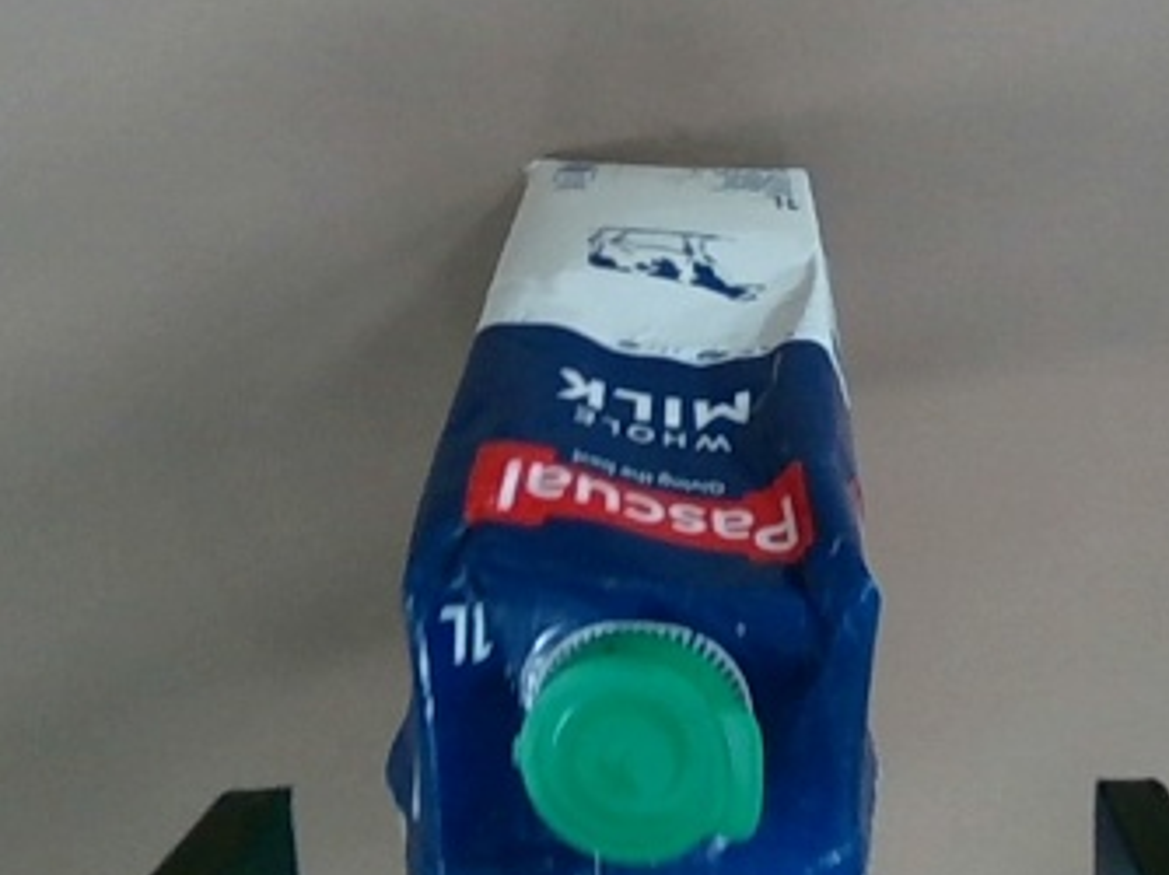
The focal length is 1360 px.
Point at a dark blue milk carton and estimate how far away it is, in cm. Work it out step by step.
Position in the image: (631, 771)
Edges: (404, 578), (877, 589)
Span in pixels = sqrt((877 - 404)^2 + (589 - 578)^2) = 473 px
Real span: about 7.1 cm
Depth = focal length * real span / span in pixels = 1360 * 7.1 / 473 = 20.4 cm
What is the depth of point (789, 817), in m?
0.199
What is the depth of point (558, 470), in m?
0.223
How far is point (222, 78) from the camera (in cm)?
34.9
